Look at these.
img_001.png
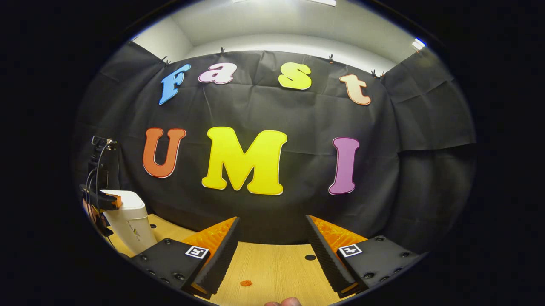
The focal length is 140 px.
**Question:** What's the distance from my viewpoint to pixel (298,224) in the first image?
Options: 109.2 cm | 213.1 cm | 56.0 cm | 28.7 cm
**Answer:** 56.0 cm

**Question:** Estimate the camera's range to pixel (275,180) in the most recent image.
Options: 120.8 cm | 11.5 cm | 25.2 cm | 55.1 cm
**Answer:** 55.1 cm

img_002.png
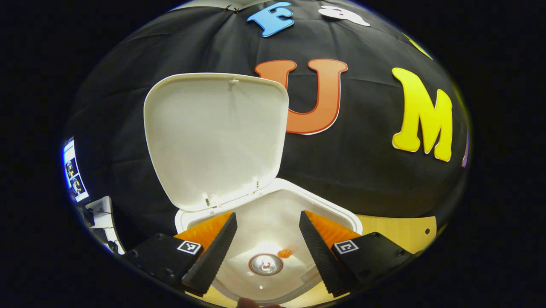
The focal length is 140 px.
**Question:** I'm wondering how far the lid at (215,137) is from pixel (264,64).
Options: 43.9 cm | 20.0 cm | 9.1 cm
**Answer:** 43.9 cm

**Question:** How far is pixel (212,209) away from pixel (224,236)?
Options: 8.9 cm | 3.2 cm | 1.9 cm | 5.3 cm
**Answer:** 8.9 cm

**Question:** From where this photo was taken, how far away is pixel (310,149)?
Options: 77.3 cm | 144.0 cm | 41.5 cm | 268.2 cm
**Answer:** 41.5 cm

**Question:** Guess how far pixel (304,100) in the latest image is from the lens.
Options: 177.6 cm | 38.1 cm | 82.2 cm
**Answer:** 38.1 cm

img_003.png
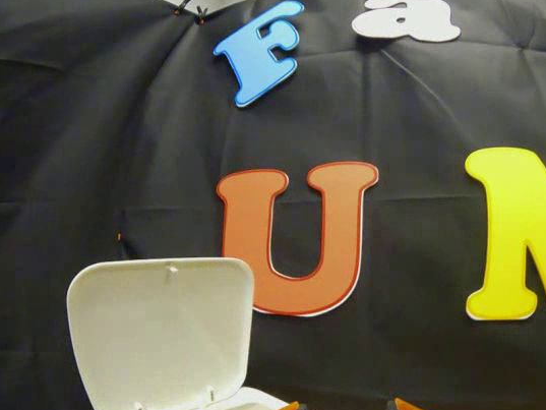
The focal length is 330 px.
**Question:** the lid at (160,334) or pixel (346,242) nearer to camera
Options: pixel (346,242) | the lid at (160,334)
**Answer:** the lid at (160,334)

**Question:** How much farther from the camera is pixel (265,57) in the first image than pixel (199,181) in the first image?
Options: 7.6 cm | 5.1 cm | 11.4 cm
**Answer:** 11.4 cm

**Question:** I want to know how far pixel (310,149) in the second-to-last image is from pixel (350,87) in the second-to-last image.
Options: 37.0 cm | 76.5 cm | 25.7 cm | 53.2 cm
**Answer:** 25.7 cm

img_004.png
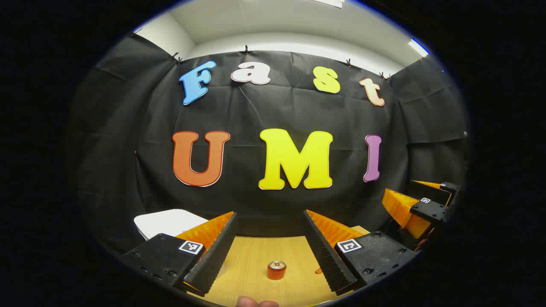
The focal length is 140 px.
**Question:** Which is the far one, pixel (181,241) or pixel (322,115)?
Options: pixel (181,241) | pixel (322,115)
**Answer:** pixel (322,115)

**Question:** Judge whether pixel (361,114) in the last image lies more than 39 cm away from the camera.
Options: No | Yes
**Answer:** Yes

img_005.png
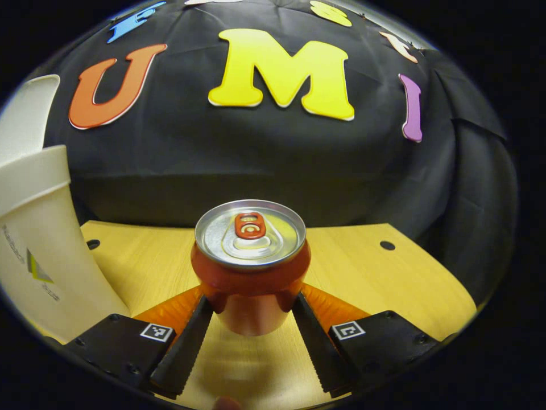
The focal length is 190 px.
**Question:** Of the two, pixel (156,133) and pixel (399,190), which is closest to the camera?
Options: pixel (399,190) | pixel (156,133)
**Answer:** pixel (156,133)

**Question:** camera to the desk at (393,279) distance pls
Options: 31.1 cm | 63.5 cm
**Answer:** 31.1 cm

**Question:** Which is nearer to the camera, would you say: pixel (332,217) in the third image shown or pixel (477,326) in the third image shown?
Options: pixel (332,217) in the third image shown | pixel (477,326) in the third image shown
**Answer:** pixel (477,326) in the third image shown

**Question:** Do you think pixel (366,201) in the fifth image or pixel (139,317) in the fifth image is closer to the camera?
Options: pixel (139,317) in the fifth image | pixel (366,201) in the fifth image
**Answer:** pixel (139,317) in the fifth image

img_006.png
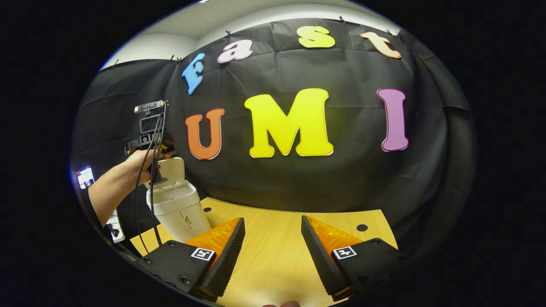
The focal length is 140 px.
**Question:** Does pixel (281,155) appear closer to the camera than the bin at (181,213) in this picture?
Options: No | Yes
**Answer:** No

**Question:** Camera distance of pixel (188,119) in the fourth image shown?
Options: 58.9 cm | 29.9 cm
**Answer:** 58.9 cm

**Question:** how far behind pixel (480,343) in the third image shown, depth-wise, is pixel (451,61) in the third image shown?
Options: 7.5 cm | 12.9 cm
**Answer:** 12.9 cm

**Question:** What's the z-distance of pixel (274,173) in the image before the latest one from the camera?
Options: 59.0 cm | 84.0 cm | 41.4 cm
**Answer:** 41.4 cm

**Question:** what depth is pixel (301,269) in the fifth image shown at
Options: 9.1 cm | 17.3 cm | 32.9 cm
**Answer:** 9.1 cm

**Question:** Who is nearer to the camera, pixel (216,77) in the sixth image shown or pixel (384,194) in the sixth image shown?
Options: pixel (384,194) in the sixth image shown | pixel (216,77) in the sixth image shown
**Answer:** pixel (384,194) in the sixth image shown

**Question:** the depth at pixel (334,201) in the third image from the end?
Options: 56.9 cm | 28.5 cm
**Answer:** 56.9 cm

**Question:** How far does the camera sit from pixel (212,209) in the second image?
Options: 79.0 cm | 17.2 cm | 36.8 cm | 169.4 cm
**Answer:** 17.2 cm

